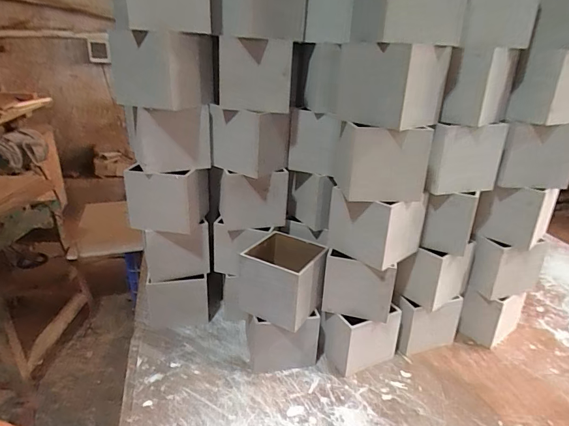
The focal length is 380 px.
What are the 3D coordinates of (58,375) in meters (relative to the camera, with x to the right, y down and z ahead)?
(-0.901, 0.649, 1.506)

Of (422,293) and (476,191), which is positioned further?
(422,293)

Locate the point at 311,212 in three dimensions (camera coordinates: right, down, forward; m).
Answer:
(0.053, -0.001, 0.743)

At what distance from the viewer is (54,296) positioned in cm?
187.8

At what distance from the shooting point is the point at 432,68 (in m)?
0.504

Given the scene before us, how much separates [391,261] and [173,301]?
42.3cm

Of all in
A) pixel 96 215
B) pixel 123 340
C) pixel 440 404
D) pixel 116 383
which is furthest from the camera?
pixel 96 215

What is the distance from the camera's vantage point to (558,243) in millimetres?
1139

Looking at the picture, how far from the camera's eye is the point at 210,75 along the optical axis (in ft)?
2.013

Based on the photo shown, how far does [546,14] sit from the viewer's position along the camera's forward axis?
0.545 meters

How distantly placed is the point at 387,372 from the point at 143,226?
0.510 m

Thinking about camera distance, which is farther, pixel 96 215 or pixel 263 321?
pixel 96 215

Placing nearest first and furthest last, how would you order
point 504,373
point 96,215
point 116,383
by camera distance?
point 504,373
point 116,383
point 96,215

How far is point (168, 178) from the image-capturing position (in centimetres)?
63.8

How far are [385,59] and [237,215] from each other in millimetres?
382

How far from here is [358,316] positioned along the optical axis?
64.3 centimetres

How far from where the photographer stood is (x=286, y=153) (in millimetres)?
677

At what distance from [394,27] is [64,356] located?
174.0cm

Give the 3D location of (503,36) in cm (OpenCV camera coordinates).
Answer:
(29.7, -24.0, 51.2)

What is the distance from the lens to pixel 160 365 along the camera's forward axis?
2.193 ft

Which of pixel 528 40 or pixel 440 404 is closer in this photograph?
pixel 528 40

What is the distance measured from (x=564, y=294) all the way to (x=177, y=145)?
37.52 inches

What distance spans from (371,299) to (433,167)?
0.236m
